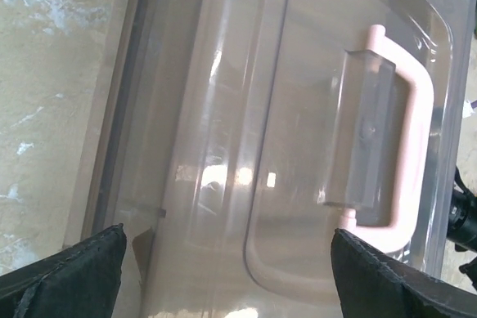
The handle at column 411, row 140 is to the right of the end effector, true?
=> yes
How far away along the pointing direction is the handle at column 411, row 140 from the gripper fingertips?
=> Estimated 6.6 centimeters.
